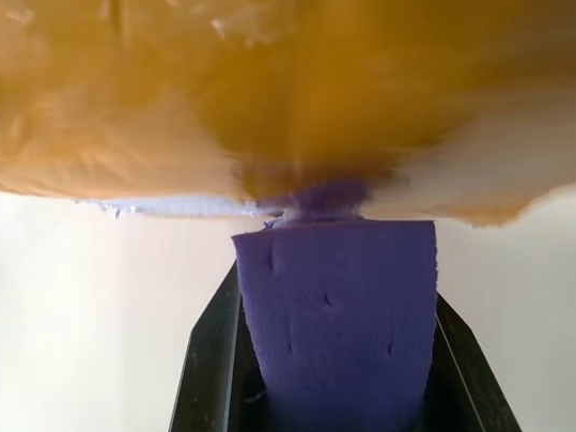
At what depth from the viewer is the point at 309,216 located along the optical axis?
6.8 cm

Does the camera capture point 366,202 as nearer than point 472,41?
No

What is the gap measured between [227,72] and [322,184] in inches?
0.91

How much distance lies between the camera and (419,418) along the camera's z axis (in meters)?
0.064

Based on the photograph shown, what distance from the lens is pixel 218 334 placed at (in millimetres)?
68

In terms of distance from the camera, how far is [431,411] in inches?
2.63

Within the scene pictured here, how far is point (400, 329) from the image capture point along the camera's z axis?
0.058 meters

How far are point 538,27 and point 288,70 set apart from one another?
3.4 centimetres

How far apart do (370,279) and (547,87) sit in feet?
0.129

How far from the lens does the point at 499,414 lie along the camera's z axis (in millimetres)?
54

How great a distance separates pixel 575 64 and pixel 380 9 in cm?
3.1

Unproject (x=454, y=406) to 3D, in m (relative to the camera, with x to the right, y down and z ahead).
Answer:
(0.024, 0.028, 0.062)

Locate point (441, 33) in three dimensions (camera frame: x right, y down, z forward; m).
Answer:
(0.020, -0.023, 0.053)

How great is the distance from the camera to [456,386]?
0.205 ft

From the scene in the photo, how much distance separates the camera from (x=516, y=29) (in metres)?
0.055

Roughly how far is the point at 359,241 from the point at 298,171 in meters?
0.018

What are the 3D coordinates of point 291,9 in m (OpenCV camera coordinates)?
(0.000, -0.026, 0.053)

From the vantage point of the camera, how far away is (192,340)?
6.7 cm

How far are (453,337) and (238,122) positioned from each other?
47 mm

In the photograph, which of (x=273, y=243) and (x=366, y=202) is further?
(x=366, y=202)

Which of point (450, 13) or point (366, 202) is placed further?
point (366, 202)
